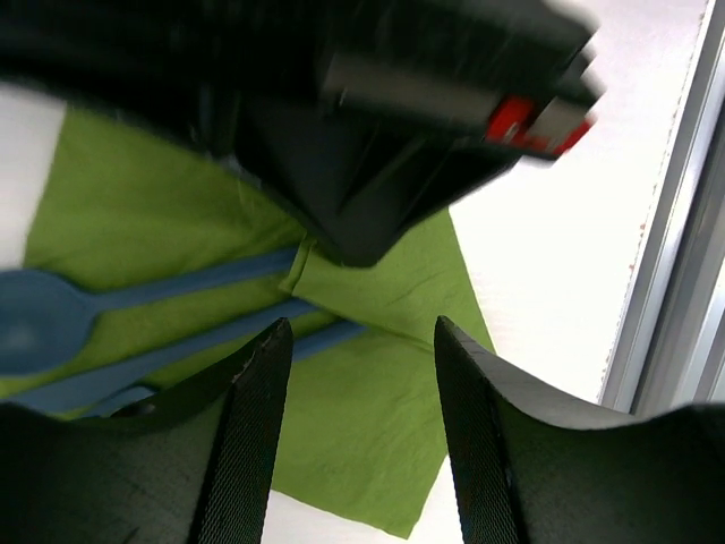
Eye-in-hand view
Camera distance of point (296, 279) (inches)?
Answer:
around 6.6 in
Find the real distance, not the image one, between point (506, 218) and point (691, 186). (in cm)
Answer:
around 8.6 cm
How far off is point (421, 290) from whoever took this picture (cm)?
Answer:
around 18.2 cm
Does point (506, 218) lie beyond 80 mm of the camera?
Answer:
yes
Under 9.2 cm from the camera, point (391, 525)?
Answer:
no
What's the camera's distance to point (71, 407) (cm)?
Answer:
around 17.7 cm
